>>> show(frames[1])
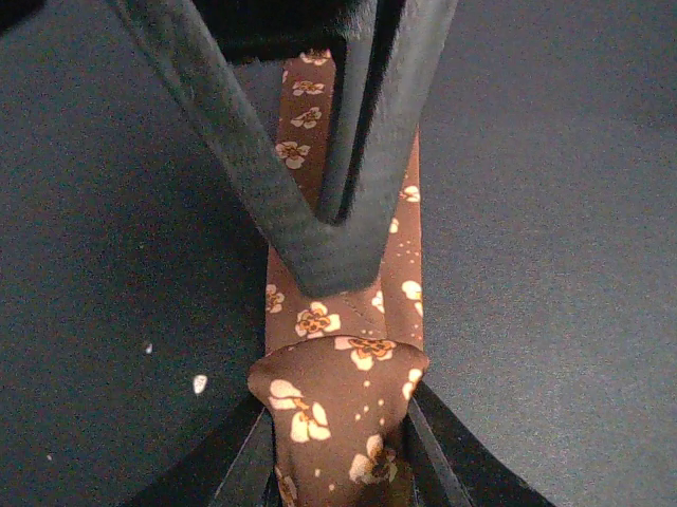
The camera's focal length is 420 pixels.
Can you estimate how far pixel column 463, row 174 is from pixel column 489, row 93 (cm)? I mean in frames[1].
4.5 cm

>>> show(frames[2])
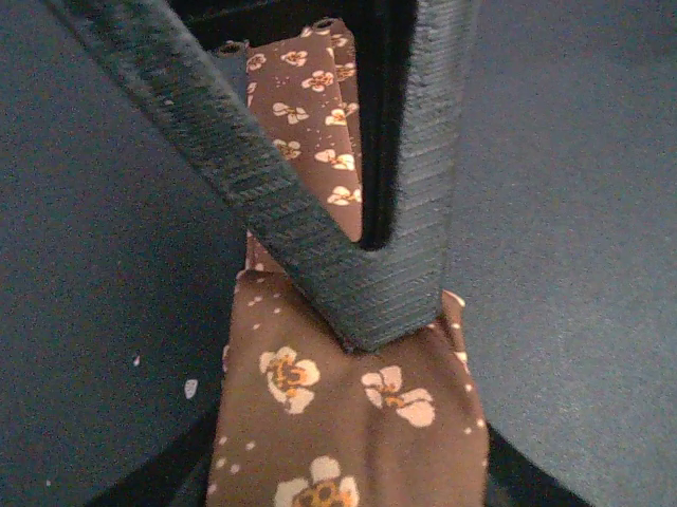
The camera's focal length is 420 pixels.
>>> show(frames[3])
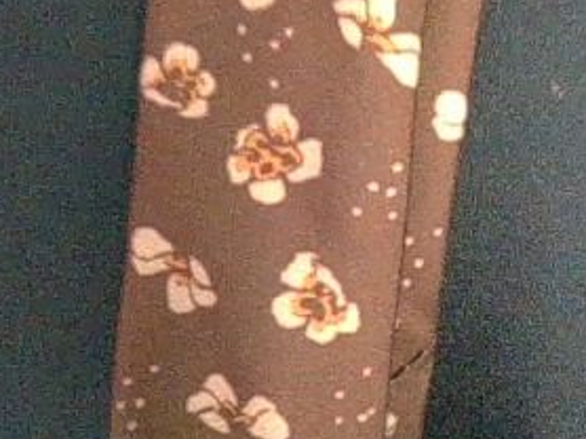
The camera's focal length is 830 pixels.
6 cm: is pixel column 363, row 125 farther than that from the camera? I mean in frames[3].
Yes

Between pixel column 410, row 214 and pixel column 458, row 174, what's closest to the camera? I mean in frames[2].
Pixel column 410, row 214

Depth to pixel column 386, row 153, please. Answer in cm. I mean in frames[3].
8.9 cm

